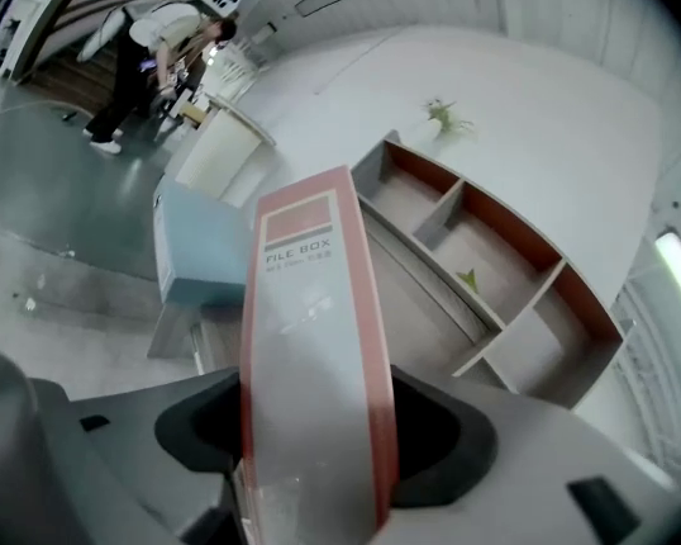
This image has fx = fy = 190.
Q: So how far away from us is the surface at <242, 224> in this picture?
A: 44.8cm
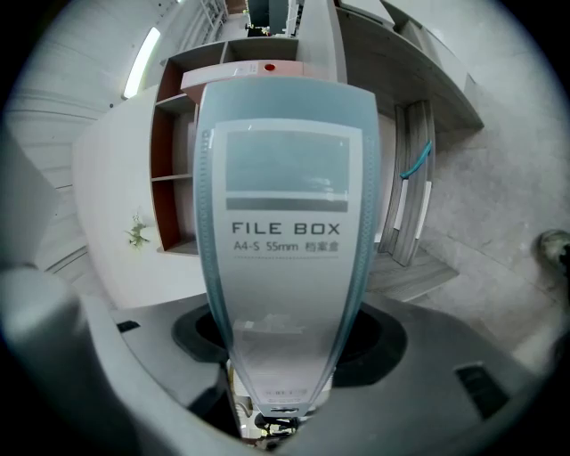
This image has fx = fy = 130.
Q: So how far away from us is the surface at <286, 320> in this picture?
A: 5.7cm
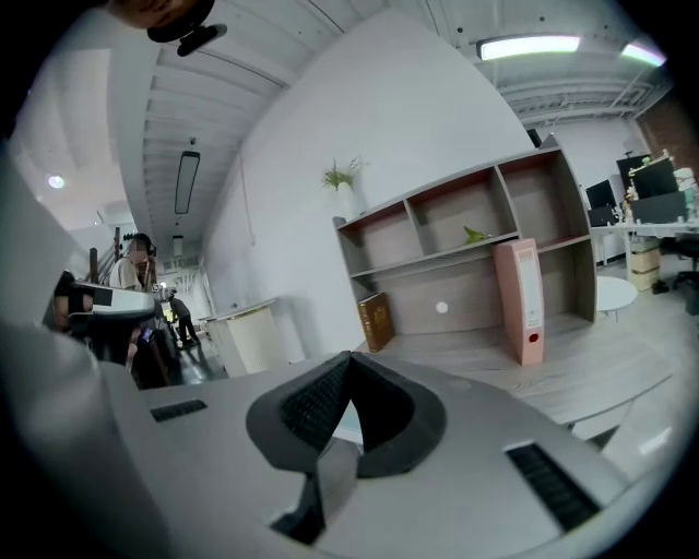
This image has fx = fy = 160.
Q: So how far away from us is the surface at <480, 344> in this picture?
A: 45.2cm
